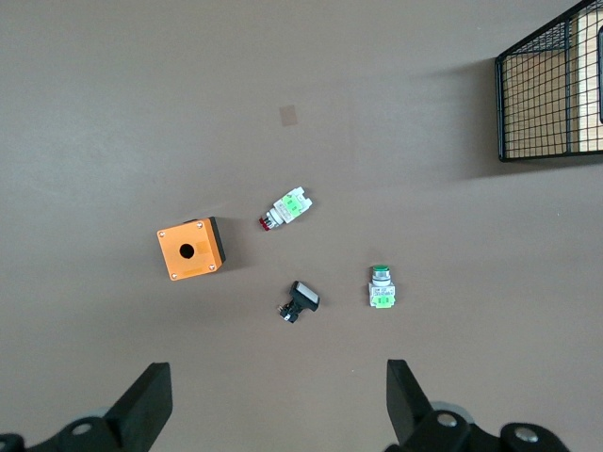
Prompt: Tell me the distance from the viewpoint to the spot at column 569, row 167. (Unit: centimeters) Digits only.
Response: 56.1

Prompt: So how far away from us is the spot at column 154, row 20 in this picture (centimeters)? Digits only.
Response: 53.5

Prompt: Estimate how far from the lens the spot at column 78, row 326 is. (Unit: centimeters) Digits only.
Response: 60.9

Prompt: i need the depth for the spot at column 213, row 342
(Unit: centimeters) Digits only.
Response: 61.2

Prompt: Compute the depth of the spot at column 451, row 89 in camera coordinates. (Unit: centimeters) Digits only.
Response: 54.7

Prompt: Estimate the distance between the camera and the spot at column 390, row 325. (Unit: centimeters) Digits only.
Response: 60.5

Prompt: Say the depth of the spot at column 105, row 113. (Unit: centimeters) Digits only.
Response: 55.6

